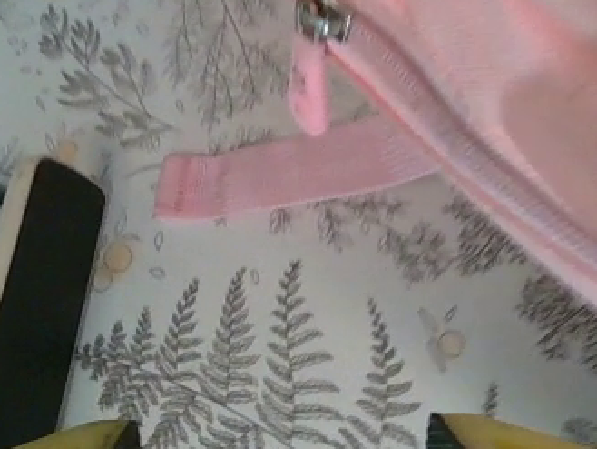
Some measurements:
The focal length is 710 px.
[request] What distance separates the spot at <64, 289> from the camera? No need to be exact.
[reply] roughly 25 centimetres
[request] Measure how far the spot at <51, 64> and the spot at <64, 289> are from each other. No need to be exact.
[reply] roughly 12 centimetres
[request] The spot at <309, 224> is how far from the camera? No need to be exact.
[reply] roughly 24 centimetres
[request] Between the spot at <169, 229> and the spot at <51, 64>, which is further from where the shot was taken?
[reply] the spot at <51, 64>
